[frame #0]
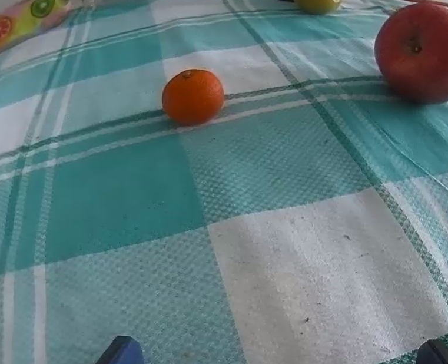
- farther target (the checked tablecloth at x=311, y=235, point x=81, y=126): Point x=81, y=126.
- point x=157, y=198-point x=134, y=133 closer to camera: Point x=157, y=198.
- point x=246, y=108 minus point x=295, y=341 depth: 10.3 cm.
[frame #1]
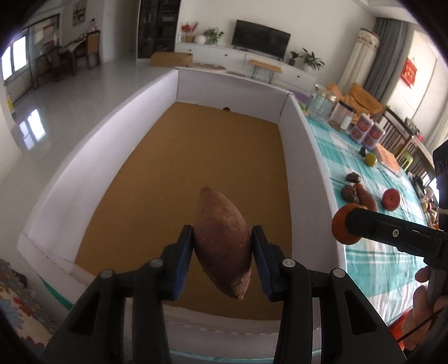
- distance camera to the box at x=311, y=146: 23.3 cm.
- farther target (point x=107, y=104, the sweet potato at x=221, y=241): Point x=107, y=104.
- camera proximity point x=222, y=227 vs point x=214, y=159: Point x=222, y=227.
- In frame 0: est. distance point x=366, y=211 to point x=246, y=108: 9.8 cm.
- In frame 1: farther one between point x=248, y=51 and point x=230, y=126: Point x=248, y=51.
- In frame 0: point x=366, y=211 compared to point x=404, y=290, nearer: Point x=404, y=290.
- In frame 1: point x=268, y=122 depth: 41.8 cm.
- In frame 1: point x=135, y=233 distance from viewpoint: 19.4 cm.
